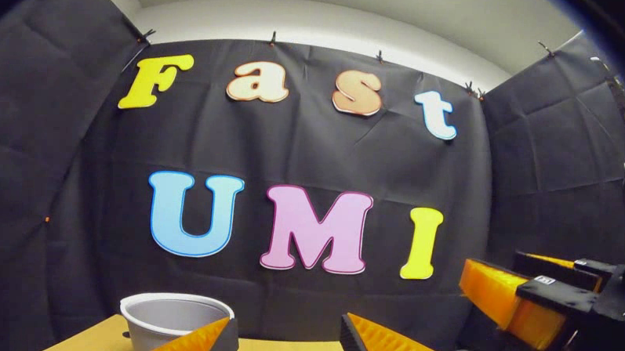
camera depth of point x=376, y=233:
85 cm.
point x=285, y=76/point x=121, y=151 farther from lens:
Point x=285, y=76.
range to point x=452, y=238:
93 cm.
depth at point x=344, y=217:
85 cm.
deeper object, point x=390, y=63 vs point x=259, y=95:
Point x=390, y=63.
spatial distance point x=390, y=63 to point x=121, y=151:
137 cm.
